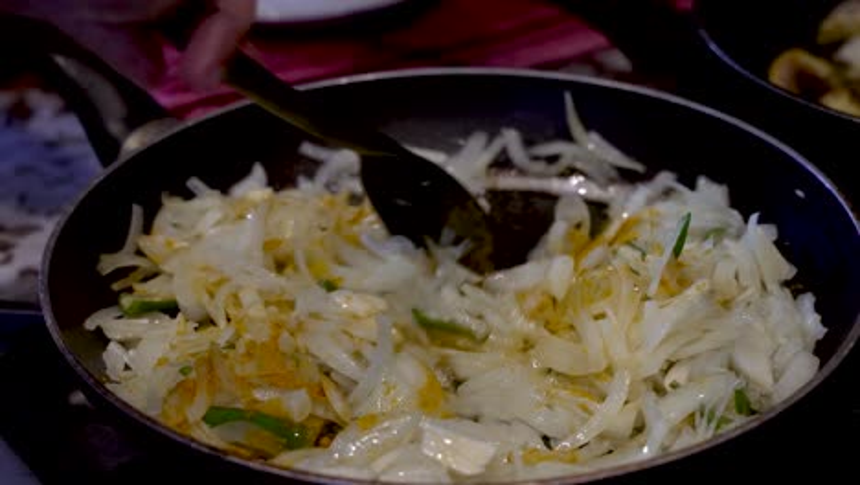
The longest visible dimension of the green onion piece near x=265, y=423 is 37 millimeters.
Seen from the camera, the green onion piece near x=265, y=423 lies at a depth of 515 millimeters.
